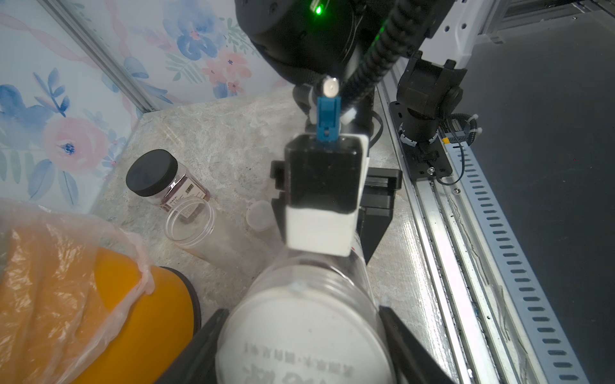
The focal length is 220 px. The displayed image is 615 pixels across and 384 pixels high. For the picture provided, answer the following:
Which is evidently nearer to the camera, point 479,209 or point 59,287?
point 59,287

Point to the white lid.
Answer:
(299, 318)

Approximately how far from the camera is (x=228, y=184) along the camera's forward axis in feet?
1.56

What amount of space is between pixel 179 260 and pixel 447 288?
454 millimetres

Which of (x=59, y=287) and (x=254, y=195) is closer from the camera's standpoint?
(x=59, y=287)

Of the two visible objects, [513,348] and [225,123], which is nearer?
[513,348]

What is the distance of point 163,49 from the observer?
586 millimetres

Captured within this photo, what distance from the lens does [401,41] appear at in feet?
0.23

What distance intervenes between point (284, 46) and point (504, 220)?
41.0 centimetres

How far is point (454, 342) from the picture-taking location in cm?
27.8

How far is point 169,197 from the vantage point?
0.38 metres

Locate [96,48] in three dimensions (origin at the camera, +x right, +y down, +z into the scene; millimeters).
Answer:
(-544, -365, 565)

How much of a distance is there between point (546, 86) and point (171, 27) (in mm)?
862

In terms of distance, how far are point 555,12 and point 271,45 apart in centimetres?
86.5

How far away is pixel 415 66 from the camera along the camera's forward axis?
32.7cm

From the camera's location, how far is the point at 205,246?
0.789 ft

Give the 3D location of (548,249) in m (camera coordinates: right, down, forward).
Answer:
(0.351, 0.072, 0.307)

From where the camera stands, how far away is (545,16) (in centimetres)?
54.7
